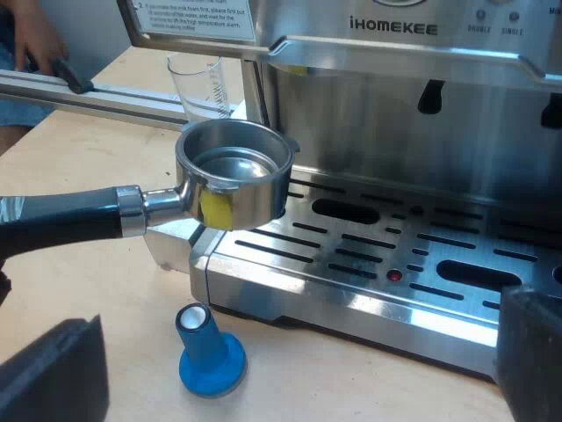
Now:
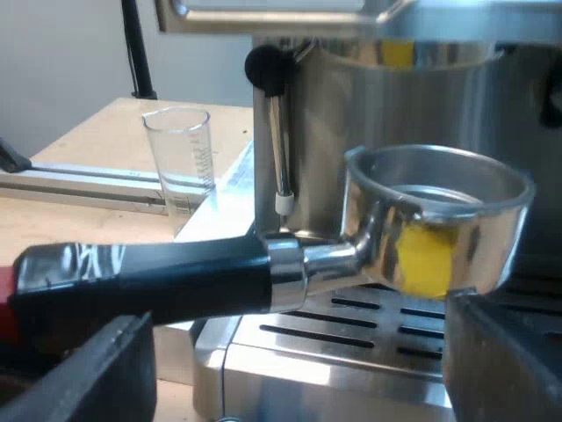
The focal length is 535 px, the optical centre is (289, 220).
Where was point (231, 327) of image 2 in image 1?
[216, 239]
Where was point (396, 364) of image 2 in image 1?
[324, 275]
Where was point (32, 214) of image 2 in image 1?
[96, 130]
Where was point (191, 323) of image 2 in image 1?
[191, 233]
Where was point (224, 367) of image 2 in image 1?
[207, 267]
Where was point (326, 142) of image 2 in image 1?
[297, 96]
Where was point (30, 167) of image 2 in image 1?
[92, 89]
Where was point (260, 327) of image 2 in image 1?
[235, 242]
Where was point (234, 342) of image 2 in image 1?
[215, 251]
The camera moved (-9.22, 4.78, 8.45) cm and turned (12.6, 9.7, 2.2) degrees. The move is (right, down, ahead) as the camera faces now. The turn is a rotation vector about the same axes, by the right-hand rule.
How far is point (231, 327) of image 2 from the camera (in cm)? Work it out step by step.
Match in image 1: (216, 239)
Lens distortion: small
Without the rotation = (216, 239) rotated by (-12.6, -9.7, -2.2) degrees = (119, 368)
Disparity in x = 119 − 231 = -112 px
Pixels from centre = 119 − 289 = -170 px
Depth = (focal length × move right − pixels from centre × move ahead) / disparity = (535 × (-9.22) − (-170) × 8.45) / (-112) = (-4932.7 − (-1436.5)) / (-112) = -3496.2 / (-112) = 31.2 cm
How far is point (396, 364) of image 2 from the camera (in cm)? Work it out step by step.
Match in image 1: (324, 275)
Lens distortion: small
Without the rotation = (324, 275) rotated by (-12.6, -9.7, -2.2) degrees = (237, 400)
Disparity in x = 237 − 396 = -159 px
Pixels from centre = 237 − 289 = -52 px
Depth = (focal length × move right − pixels from centre × move ahead) / disparity = (535 × (-9.22) − (-52) × 8.45) / (-159) = (-4932.7 − (-439.4)) / (-159) = -4493.3 / (-159) = 28.3 cm
